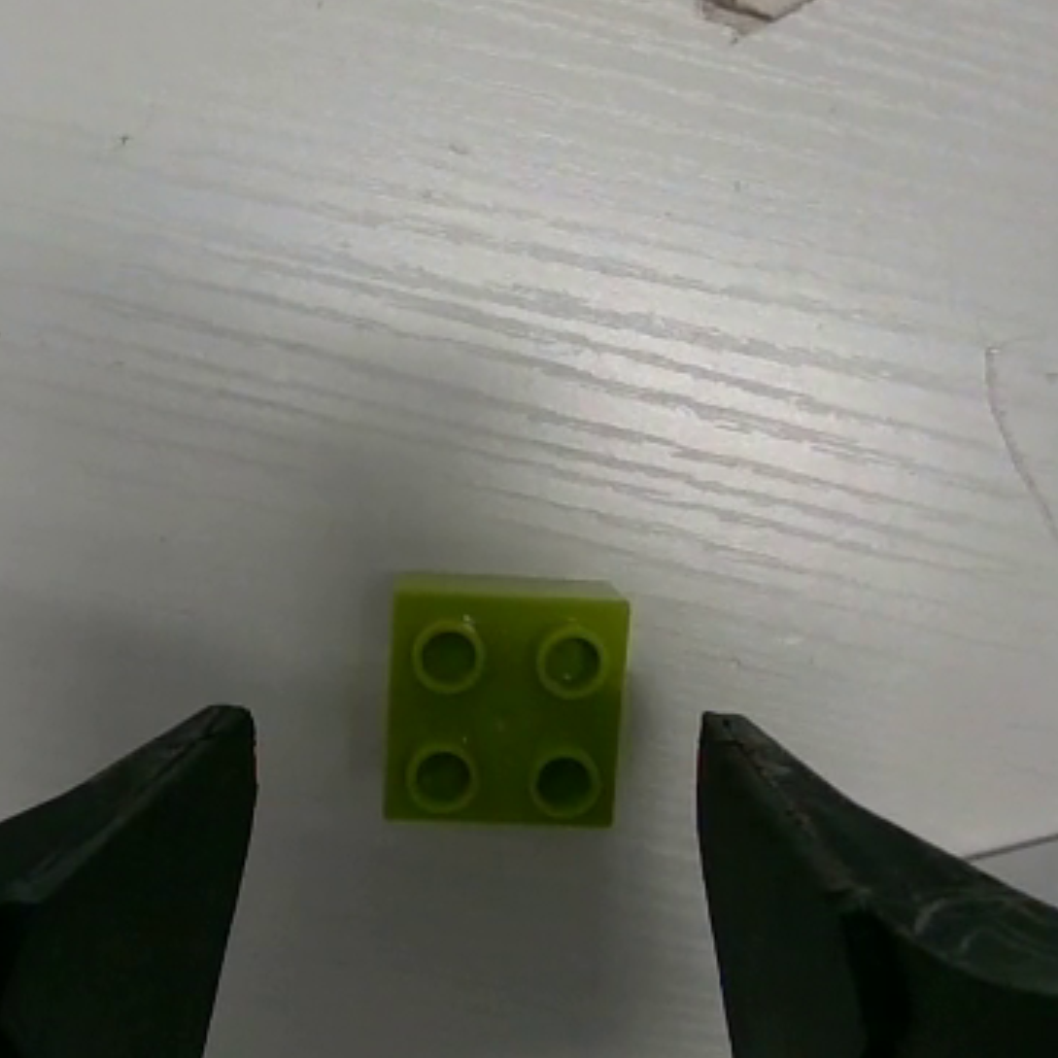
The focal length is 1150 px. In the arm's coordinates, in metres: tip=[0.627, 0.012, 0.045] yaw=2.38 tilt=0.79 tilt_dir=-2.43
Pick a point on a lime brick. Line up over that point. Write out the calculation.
Lime brick: at (505, 735)
Going straight down, the gripper lands at: (469, 732)
Error right in the image ≈ 0.005 m
Error up in the image ≈ -0.001 m
Image right, in the arm's axes = (cos(yaw), sin(yaw)) = (cos(2.38), sin(2.38)) = (-0.724, 0.690)
Image up, in the arm's axes = (-sin(yaw), cos(yaw)) = (-0.690, -0.724)
Move = error right × image right + error up × image up = 0.005 × (-0.724, 0.690) + (-0.001) × (-0.690, -0.724) = (-0.003, 0.004) m
Goal = tip + move = (0.627, 0.012) + (-0.003, 0.004) = (0.624, 0.016) m
Length of the move = √((-0.003)² + 0.004²) = 0.005 m
Lined up to begin with (within 0.02 m)? 0.005 < 0.02, so yes
